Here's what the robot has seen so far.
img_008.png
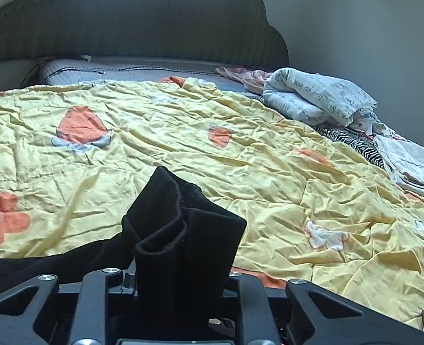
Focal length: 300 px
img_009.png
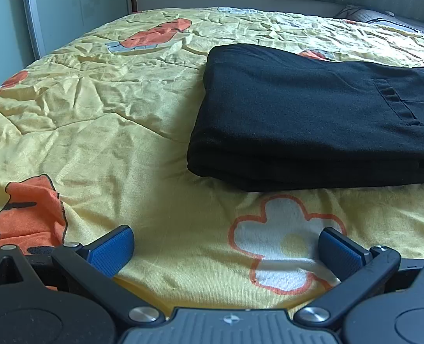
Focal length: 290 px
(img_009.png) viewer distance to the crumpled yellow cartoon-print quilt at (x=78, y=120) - 24.9 cm.
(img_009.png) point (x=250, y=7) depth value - 142.9 cm.
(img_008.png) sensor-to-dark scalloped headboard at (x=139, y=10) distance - 138.1 cm.
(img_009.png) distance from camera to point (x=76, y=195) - 17.5 cm.
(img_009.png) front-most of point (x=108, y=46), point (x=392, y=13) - Point (x=108, y=46).
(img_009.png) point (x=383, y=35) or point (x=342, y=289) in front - Point (x=342, y=289).
